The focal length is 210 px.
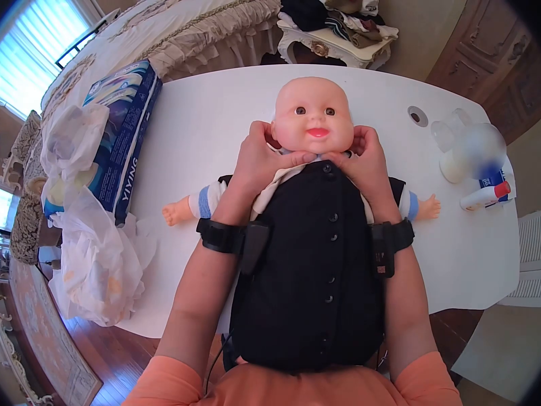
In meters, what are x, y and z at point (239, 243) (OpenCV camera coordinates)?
(-0.039, 0.050, 0.255)

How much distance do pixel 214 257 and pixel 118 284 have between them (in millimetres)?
167

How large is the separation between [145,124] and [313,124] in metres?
0.34

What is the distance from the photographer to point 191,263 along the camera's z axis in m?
0.25

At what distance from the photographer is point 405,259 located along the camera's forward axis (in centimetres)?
22.4

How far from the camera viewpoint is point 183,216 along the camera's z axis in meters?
0.32

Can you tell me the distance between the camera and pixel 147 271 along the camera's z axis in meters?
0.31

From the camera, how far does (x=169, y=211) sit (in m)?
0.30

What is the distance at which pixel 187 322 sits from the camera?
0.681 ft

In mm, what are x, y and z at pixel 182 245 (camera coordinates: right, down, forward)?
(-148, 71, 322)

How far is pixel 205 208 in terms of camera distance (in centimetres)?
28.6

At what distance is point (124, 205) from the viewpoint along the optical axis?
0.991 ft

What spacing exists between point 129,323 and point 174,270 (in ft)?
0.53

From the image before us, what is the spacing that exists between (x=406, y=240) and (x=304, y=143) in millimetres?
184

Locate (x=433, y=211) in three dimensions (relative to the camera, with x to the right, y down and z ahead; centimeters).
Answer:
(28.8, 1.2, 28.3)

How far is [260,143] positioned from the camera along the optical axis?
264 mm
